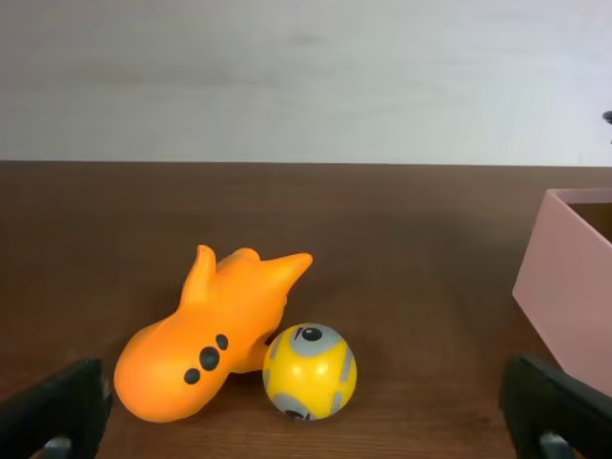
Question: With the orange toy as the reference, is the yellow ball to its left or right in the image?
Answer: Right

Question: Looking at this image, if the gripper moves 22 centimeters forward, will the fingertips travel beyond the yellow ball? Write 1 for yes and 0 for no.
Answer: 1

